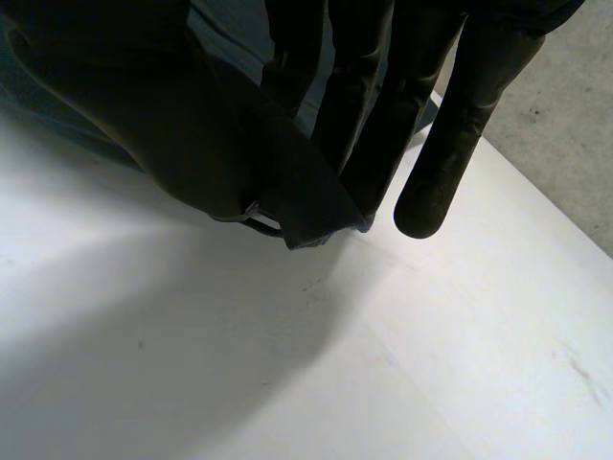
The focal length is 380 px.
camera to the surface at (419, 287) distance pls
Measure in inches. 9.4 inches
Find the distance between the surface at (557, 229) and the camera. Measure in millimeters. 502 millimeters
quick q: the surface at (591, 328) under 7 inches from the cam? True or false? false
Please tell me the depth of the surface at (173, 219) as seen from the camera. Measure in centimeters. 17.0 centimeters
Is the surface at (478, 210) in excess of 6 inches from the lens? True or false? true
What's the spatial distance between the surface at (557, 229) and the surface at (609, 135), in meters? 0.166 meters
